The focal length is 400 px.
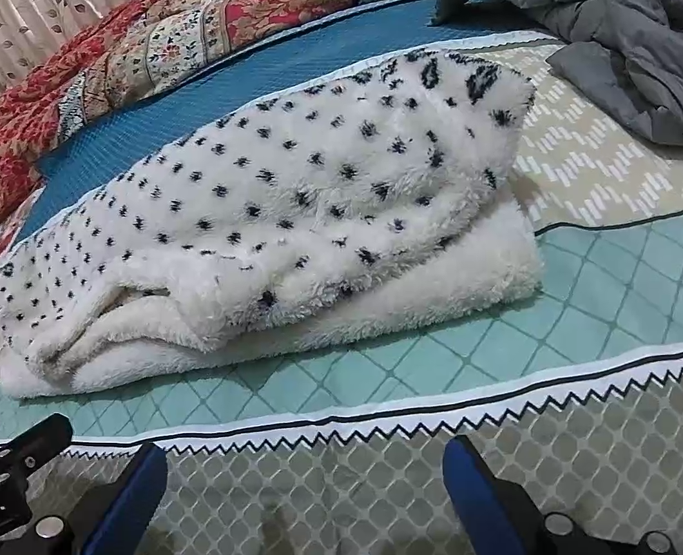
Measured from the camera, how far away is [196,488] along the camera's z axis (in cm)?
17.3

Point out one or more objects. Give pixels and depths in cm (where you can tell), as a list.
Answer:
- grey quilted jacket (641,24)
- fleece (273,211): 22.1 cm

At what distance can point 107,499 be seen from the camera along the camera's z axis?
69mm

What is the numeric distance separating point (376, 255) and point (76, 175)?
715mm

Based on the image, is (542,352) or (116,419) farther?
(116,419)

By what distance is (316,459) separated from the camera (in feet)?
0.543

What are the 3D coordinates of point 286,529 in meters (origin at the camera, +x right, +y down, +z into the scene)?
(-0.023, 0.113, 0.151)

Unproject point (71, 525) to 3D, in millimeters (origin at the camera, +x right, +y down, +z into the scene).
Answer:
(-58, 52, 58)

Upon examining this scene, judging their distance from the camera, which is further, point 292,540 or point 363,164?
point 363,164

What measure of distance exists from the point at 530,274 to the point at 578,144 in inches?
5.52

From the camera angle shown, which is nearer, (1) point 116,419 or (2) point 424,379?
(2) point 424,379

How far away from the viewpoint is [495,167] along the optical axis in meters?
0.171

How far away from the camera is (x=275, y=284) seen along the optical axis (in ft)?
0.582

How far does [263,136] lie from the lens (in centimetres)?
22.6

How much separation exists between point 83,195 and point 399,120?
22.77 inches

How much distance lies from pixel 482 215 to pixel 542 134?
5.18 inches

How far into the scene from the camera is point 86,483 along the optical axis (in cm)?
20.2

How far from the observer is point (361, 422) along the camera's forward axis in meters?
0.169
